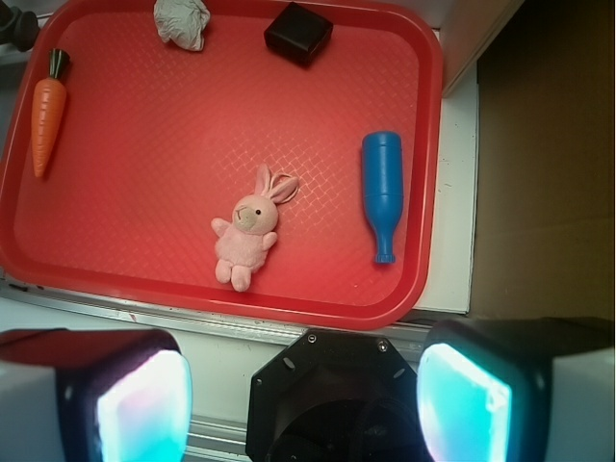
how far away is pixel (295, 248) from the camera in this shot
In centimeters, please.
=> 29.0
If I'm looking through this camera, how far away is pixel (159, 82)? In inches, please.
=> 12.2
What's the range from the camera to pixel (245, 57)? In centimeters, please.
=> 30.9
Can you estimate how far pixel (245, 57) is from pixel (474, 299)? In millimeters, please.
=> 316
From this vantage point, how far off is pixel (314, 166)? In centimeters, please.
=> 29.6
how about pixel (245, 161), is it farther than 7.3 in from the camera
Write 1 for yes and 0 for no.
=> 1
